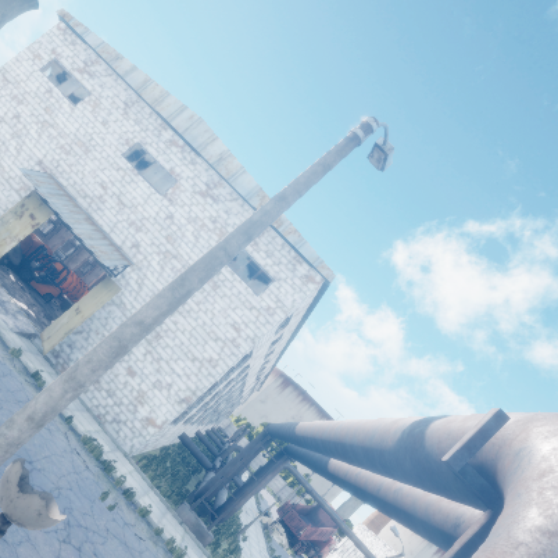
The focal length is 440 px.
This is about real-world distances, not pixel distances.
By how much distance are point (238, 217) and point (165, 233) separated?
330 centimetres

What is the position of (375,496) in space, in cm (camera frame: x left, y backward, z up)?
(-132, -615, -305)

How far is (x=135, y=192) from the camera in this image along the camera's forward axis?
20167 millimetres

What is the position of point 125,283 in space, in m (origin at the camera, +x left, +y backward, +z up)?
(6.77, -18.75, -0.21)

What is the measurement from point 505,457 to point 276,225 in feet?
59.4

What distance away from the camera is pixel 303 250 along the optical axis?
19.7m

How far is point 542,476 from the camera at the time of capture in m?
1.75

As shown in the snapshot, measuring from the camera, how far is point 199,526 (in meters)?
15.5

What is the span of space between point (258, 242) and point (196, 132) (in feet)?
19.6

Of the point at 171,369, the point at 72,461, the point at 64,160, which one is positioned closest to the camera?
the point at 72,461

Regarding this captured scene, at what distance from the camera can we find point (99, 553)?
8.57 meters

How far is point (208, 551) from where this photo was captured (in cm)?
1600

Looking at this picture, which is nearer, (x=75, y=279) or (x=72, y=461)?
(x=72, y=461)

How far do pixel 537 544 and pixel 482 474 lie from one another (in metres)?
0.89

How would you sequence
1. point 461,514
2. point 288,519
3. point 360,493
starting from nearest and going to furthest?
point 461,514 → point 360,493 → point 288,519

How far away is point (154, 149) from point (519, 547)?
21.7m

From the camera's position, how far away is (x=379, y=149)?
382 inches

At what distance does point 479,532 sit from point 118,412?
17.2m

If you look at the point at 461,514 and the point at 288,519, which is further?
the point at 288,519

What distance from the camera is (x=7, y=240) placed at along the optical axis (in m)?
17.8

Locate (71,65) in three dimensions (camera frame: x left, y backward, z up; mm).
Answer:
(10309, -21986, 10378)

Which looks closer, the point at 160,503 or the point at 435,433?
the point at 435,433

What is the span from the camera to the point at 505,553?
1497mm
